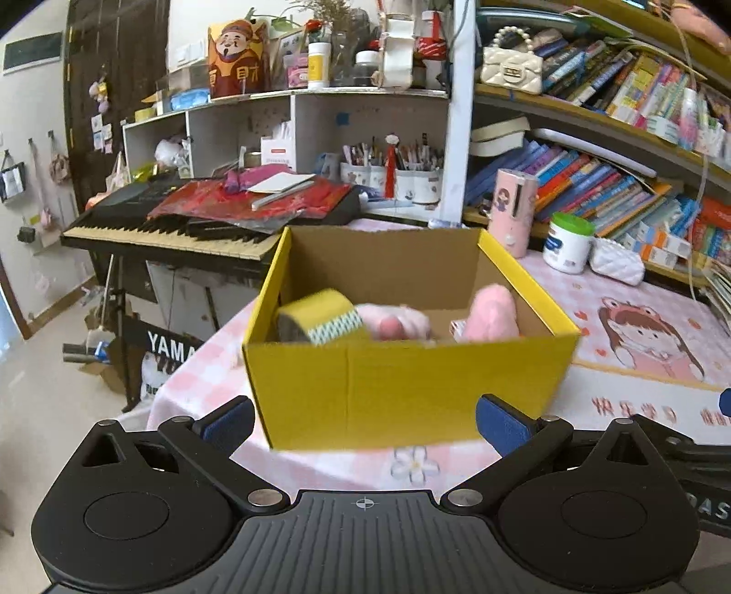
nearer the camera? the point at column 452, row 185 or the point at column 335, row 301
[A] the point at column 452, row 185 [B] the point at column 335, row 301
[B] the point at column 335, row 301
Quick one: depth of the point at column 532, row 179?
[A] 3387 millimetres [B] 1823 millimetres [C] 981 millimetres [D] 528 millimetres
[D] 528 millimetres
Say whether the point at column 238, row 331 sits closer to the lens than the point at column 146, row 76 does.
[A] Yes [B] No
[A] Yes
Say whether the point at column 531, row 97 is located less than 200 millimetres from the camera that shot this.
[A] No [B] Yes
[A] No
Distance from the point at column 335, row 301 to the point at column 146, row 76?
[A] 399 millimetres [B] 1625 millimetres [C] 198 millimetres [D] 805 millimetres
[B] 1625 millimetres
How far does the point at column 336, row 96 lie from the point of view of this shot?
[A] 228 millimetres [B] 873 millimetres [C] 558 millimetres [D] 356 millimetres
[B] 873 millimetres
For the log: distance between the point at column 238, row 331 and the point at column 452, row 185?
[A] 4876 millimetres [B] 511 millimetres [C] 1083 millimetres [D] 2299 millimetres
[B] 511 millimetres
